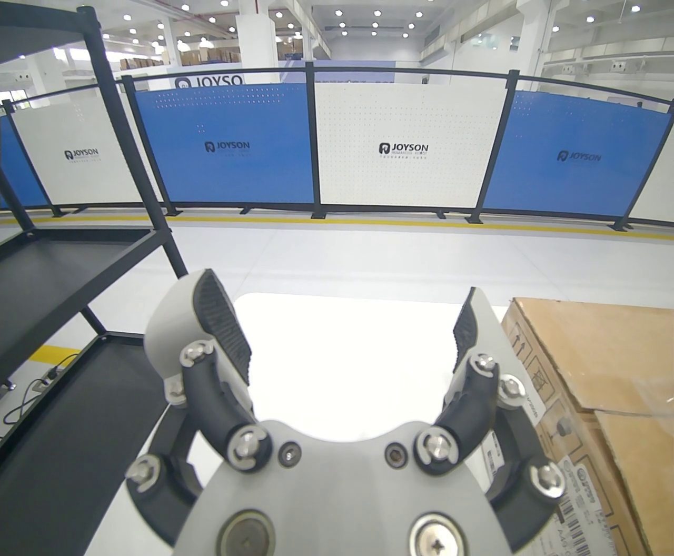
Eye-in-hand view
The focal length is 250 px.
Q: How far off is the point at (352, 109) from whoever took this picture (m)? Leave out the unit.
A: 1.879
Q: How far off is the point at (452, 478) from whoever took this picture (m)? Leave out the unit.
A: 0.055
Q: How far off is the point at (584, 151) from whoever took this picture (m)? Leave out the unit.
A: 1.865
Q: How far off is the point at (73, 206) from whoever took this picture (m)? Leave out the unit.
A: 2.233
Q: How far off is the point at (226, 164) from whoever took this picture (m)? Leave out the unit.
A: 2.120
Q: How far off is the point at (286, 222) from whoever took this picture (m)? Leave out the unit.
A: 2.292
